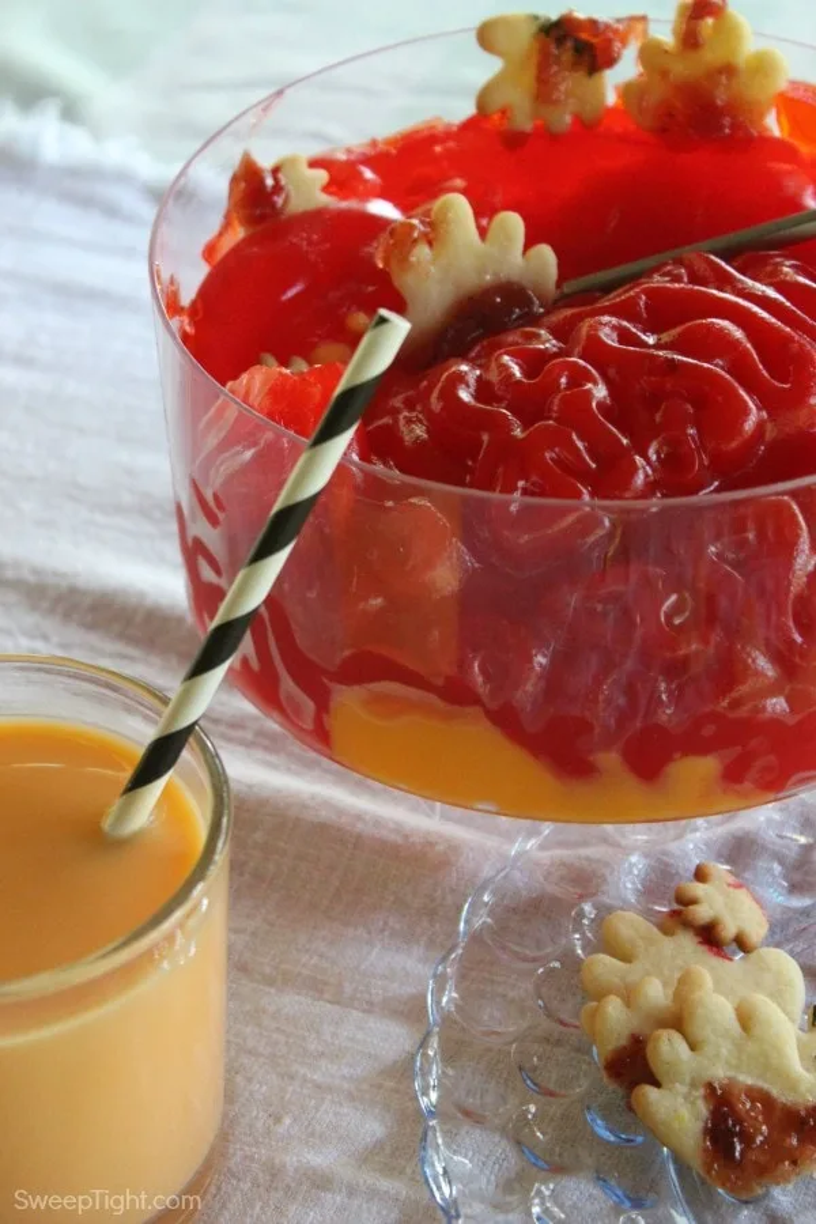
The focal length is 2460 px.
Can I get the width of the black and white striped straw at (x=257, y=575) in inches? 0.3 inches.
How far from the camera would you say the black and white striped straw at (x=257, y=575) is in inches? 21.8 inches.
